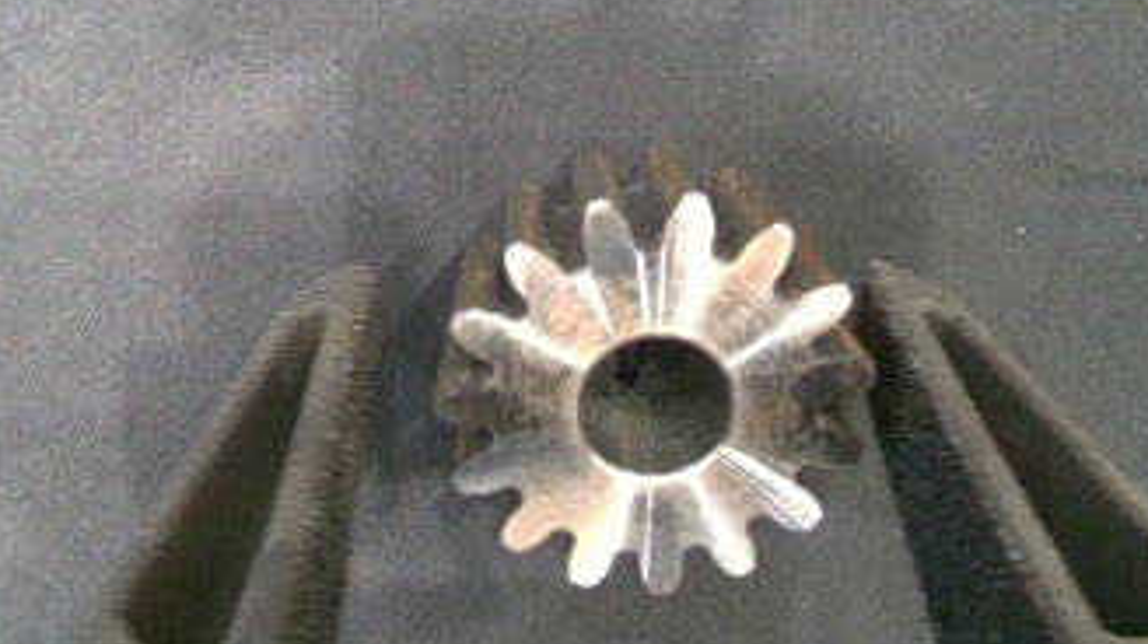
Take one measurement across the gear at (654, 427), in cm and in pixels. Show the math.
True size ≈ 3.6 cm
Edges: (643, 570), (673, 201)
Apparent size = sqrt((673 - 643)^2 + (570 - 201)^2) = 370 px
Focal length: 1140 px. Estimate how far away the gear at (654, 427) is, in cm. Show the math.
Depth = focal length * true size / apparent size = 1140 * 3.6 / 370 = 11.1 cm
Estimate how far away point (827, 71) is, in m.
0.121
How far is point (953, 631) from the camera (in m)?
0.094
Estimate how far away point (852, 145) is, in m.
0.124
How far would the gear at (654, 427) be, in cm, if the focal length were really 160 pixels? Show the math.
Depth = focal length * true size / apparent size = 160 * 3.6 / 370 = 1.6 cm
